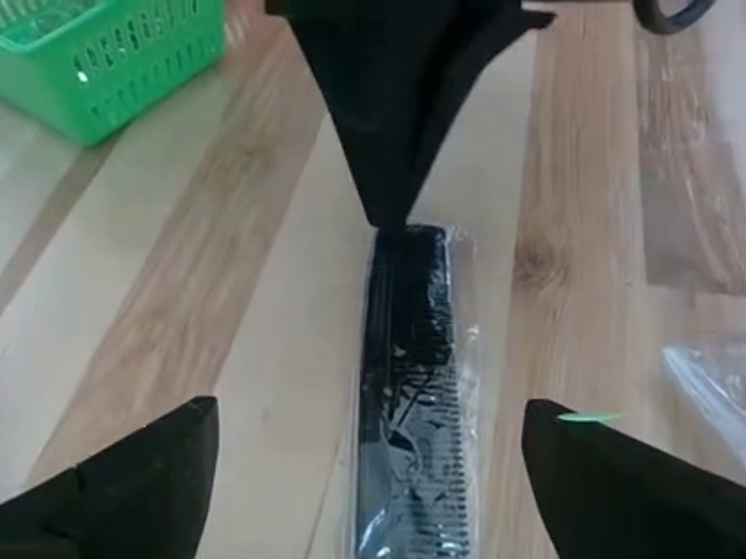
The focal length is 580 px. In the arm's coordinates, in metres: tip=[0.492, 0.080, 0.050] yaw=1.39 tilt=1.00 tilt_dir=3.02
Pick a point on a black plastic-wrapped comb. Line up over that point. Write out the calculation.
Black plastic-wrapped comb: at (413, 534)
Where the gripper would land: (376, 523)
Error right in the picture: about 0.010 m
Error up in the picture: about -0.003 m
Picture right, in the arm's axes = (cos(yaw), sin(yaw)) = (cos(1.39), sin(1.39)) = (0.180, 0.984)
Picture up, in the arm's axes = (-sin(yaw), cos(yaw)) = (-0.984, 0.180)
Move = error right * picture right + error up * picture up = 0.010 * (0.180, 0.984) + (-0.003) * (-0.984, 0.180) = (0.005, 0.009) m
Goal = tip + move = (0.492, 0.080) + (0.005, 0.009) = (0.497, 0.089) m
Length of the move = sqrt(0.005^2 + 0.009^2) = 0.010 m
Already lined up (within 0.02 m)? 0.010 < 0.02, so yes
